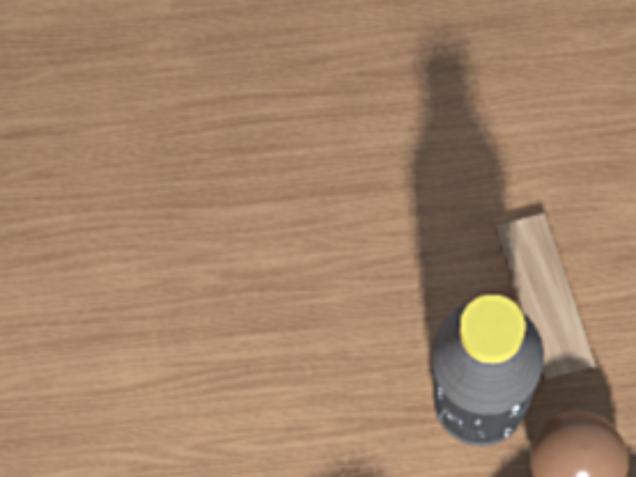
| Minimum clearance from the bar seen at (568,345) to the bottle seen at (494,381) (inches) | 0.5 |
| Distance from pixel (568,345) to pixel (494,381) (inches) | 5.8 |
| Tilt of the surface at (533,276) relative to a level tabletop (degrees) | 0 |
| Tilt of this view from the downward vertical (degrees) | 22 |
